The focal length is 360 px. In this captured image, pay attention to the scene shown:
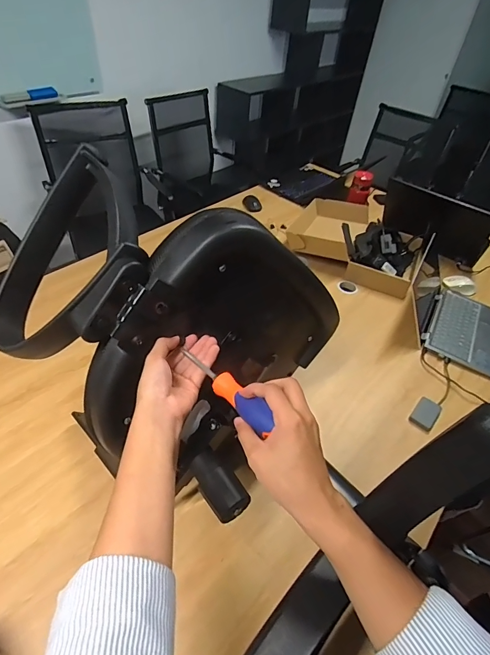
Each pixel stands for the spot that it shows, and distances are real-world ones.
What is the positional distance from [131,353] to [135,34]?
2.30 meters

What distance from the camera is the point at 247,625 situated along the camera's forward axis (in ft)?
1.83

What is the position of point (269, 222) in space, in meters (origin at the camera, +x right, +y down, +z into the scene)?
(0.100, -0.430, 1.496)

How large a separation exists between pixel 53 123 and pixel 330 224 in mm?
1480

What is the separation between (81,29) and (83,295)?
2153mm

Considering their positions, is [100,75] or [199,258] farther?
[100,75]

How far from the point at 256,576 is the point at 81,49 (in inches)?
95.85

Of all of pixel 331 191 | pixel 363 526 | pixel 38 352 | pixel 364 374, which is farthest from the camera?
pixel 331 191

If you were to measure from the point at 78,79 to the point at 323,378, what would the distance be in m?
2.10

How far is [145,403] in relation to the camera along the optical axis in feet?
1.29

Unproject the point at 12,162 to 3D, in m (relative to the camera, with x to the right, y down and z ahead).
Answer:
(-1.170, -0.831, 1.830)

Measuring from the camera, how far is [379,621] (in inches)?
12.17

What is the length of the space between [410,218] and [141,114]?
170.2 centimetres

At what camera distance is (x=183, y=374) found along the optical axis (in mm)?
472

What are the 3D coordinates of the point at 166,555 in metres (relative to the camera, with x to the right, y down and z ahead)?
(-0.069, 0.200, 0.315)

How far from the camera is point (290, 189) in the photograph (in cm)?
172.0

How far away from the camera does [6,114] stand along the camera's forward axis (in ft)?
5.68

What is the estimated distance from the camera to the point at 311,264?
1312 mm

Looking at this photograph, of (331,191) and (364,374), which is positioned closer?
(364,374)

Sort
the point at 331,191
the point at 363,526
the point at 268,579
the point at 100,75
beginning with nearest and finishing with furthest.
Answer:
the point at 363,526 → the point at 268,579 → the point at 331,191 → the point at 100,75

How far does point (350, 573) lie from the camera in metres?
0.32

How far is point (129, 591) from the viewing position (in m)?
0.28

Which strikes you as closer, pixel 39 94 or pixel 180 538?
pixel 180 538
